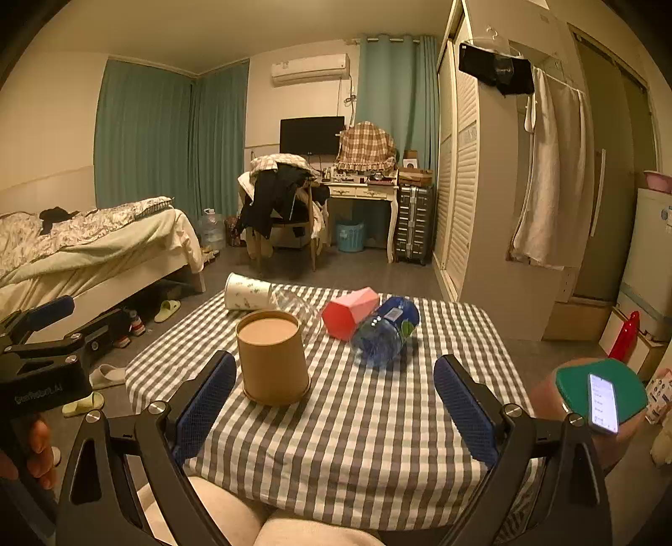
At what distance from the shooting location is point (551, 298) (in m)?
1.013

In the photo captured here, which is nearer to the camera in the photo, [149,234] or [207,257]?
[149,234]

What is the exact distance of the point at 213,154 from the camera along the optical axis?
2850 millimetres

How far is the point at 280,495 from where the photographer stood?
18.2 centimetres

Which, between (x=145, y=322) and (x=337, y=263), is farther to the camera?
(x=337, y=263)

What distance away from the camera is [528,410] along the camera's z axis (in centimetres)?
22.4

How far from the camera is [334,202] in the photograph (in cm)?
260.4

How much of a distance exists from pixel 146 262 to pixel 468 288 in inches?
65.06

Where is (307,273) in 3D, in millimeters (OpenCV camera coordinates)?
(-222, -66, 2015)

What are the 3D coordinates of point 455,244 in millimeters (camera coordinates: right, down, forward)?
(781, -246, 1548)

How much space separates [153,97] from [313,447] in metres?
3.592

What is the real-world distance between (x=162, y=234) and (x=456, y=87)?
2.129m

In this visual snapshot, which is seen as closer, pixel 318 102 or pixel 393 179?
pixel 393 179

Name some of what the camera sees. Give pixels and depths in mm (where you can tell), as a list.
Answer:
- blue water bottle (387, 331)
- red faceted cup (350, 312): 367 mm

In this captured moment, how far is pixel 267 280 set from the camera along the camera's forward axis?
187.4cm

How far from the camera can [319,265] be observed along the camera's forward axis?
7.150ft

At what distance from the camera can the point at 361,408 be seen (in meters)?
0.263

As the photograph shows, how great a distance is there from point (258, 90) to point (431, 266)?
278.5cm
